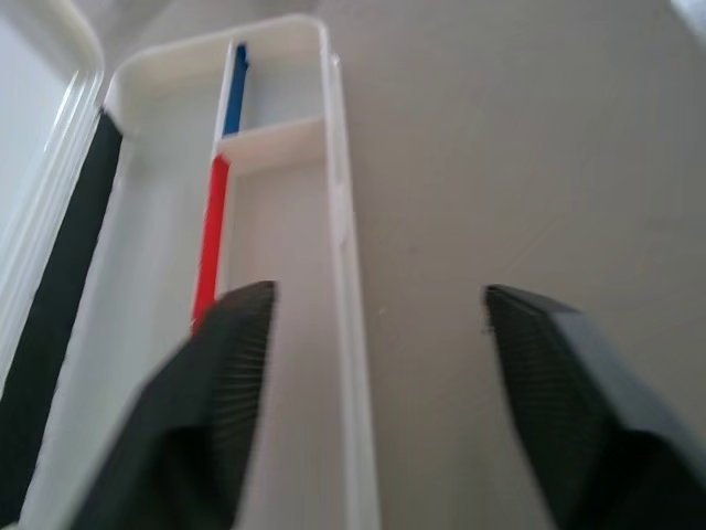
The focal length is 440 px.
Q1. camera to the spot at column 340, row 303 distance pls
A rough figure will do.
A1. 11cm

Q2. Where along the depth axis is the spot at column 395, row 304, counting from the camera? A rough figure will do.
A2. 11cm

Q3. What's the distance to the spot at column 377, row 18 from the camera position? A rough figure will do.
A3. 18cm

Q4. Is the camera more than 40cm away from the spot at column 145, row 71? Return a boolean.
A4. False

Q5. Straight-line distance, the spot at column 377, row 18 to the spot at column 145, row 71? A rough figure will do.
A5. 10cm

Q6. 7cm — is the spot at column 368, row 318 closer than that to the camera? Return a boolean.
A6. False

